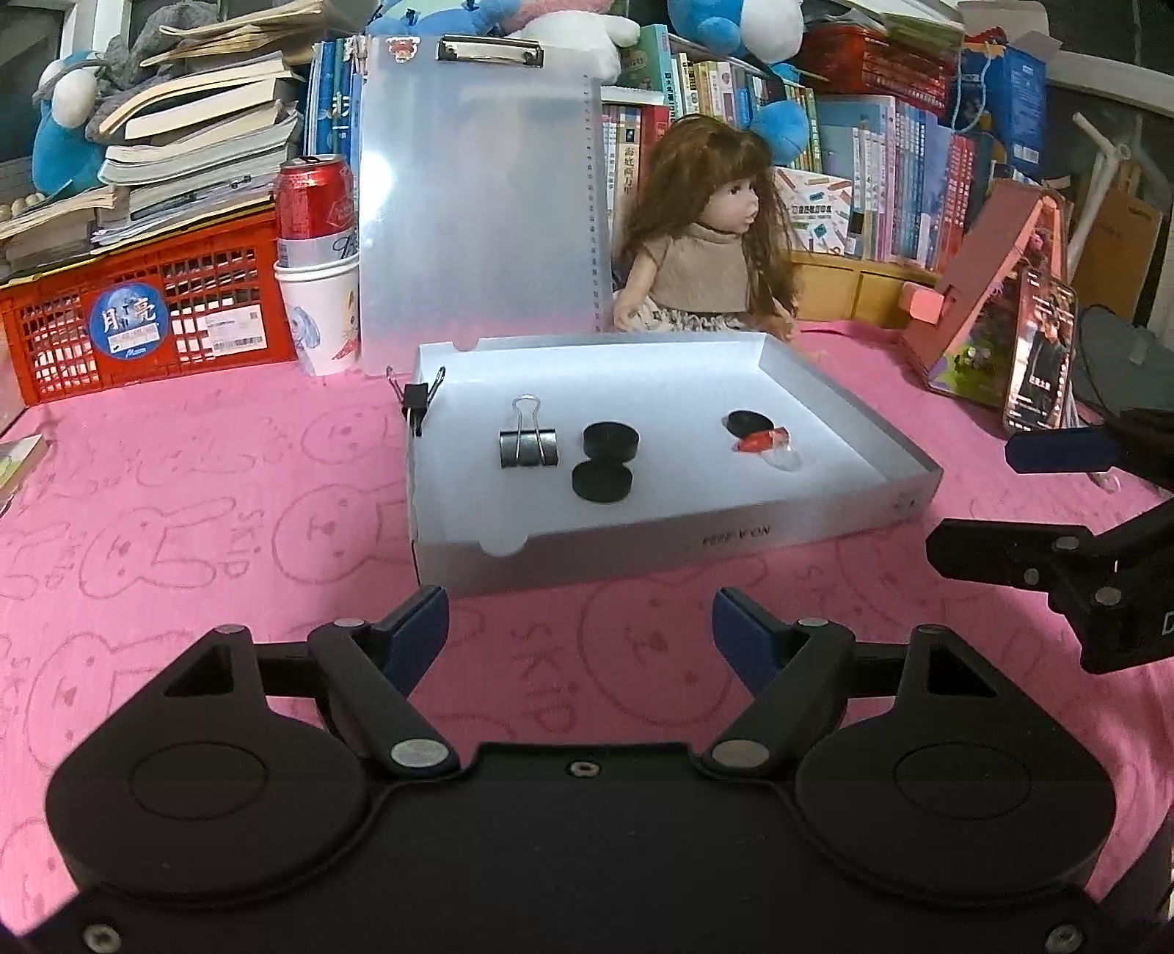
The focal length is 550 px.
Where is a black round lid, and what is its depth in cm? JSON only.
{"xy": [601, 481], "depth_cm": 30.8}
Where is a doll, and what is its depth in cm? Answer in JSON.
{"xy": [706, 246], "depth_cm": 46.9}
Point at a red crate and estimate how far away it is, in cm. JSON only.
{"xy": [213, 269], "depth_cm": 39.7}
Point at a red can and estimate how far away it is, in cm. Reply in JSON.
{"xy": [315, 187], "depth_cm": 34.2}
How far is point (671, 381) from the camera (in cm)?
43.1
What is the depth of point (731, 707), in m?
0.196
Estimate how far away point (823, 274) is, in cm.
58.7
